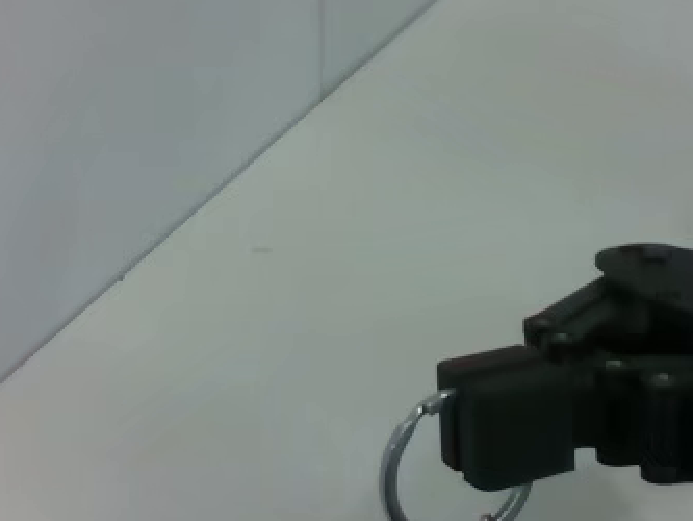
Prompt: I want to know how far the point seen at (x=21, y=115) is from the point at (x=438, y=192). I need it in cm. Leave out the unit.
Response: 21.8

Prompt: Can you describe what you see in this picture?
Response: A black gripper holds a shiny metal ring over a plain pale surface, with a slightly bluish-white area beyond a diagonal edge.

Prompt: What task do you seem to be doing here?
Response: I seem to be picking up or moving a metal ring.

